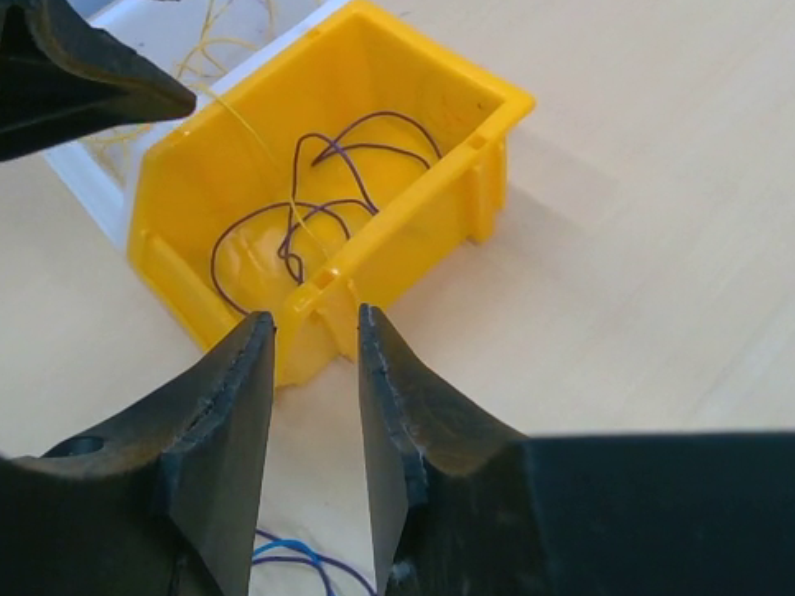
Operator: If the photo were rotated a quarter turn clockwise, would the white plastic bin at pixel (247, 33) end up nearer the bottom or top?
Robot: Top.
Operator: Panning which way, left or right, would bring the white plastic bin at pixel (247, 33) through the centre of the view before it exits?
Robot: Left.
